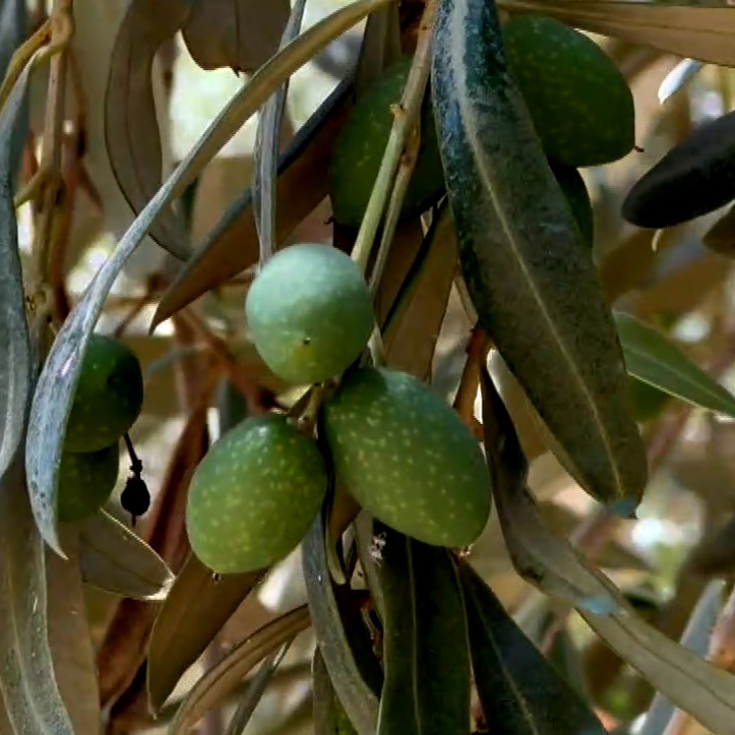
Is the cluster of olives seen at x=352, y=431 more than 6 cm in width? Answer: nope
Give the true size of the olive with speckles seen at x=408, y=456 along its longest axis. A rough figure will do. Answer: 2 cm
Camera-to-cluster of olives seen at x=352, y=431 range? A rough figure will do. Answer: 28 cm
